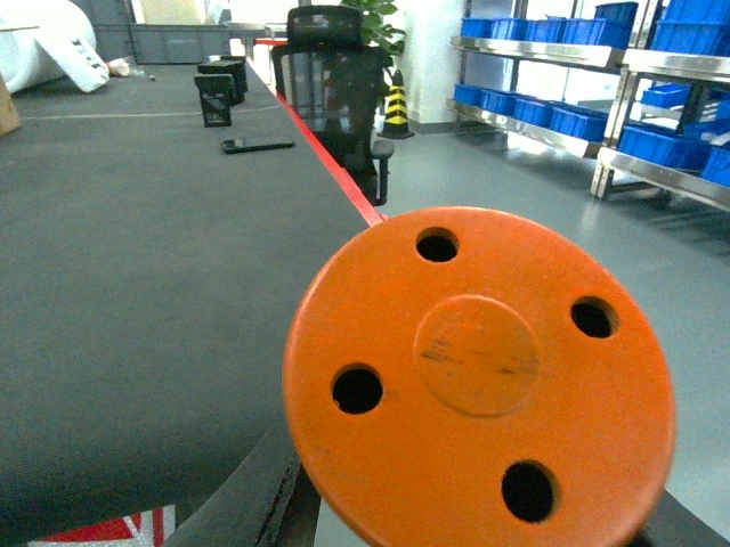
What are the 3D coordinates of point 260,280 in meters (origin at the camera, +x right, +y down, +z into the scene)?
(-0.140, -0.004, 0.568)

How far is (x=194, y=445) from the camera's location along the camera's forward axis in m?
0.372

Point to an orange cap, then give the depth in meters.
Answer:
[479, 375], 0.076 meters

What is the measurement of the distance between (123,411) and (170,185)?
602 millimetres

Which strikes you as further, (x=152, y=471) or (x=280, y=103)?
(x=280, y=103)

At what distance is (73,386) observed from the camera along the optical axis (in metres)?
0.402

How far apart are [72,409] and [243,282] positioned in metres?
0.231

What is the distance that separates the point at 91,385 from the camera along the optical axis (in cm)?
40.4

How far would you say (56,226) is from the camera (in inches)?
27.74

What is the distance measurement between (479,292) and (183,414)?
1.207ft

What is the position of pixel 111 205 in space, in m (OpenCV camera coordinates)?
(-0.449, -0.134, 0.781)

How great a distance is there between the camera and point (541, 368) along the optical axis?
77mm

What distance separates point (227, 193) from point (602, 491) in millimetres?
854

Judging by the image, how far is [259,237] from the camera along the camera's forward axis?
2.232ft

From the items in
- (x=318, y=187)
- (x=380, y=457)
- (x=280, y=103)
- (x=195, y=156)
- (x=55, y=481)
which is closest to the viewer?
(x=380, y=457)

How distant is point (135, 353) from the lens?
17.41 inches

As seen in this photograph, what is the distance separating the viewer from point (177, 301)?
0.522 m

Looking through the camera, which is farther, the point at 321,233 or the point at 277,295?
the point at 321,233
